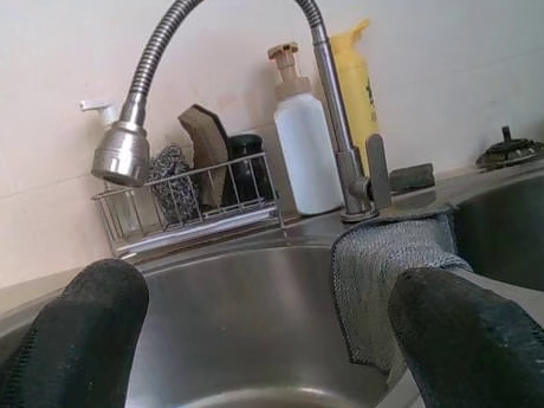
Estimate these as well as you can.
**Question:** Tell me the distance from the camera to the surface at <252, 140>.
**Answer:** approx. 56.3 centimetres

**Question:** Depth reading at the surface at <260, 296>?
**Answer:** approx. 49.8 centimetres

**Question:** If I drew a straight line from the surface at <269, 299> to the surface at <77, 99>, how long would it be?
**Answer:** approx. 33.2 centimetres

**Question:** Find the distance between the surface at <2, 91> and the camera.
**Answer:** approx. 56.4 centimetres

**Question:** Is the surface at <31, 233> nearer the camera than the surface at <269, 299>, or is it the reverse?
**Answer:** the surface at <269, 299>

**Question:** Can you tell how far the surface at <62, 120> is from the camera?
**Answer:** approx. 57.4 centimetres

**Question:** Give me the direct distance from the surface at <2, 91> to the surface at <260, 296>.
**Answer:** approx. 39.4 centimetres

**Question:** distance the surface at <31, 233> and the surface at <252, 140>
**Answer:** approx. 30.5 centimetres

